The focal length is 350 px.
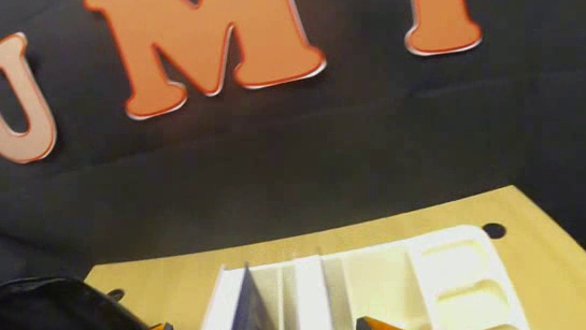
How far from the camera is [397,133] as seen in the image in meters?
0.641

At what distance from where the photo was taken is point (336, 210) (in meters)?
0.728

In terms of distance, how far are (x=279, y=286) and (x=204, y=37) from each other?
17.57 inches

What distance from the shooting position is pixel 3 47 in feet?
1.489

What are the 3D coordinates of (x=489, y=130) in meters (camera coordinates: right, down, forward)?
(0.420, -0.087, 0.646)

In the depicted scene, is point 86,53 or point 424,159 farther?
point 424,159

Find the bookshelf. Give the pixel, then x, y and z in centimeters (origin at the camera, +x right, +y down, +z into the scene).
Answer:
[454,288], at (18.6, 15.2, 33.5)

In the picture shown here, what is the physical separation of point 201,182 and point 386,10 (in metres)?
0.505

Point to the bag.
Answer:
(45, 326)

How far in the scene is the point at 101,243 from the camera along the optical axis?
27.16 inches

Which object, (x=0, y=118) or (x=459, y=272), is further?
(x=0, y=118)

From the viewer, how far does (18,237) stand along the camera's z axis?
0.610m

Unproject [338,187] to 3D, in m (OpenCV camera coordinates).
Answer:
(0.093, 0.051, 0.697)

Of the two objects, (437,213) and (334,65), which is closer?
(334,65)

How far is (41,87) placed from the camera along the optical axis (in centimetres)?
51.7

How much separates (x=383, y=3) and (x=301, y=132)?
0.994 feet

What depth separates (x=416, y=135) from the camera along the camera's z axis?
64.6 centimetres

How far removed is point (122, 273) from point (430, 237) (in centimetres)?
71.6

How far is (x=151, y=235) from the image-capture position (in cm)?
72.4
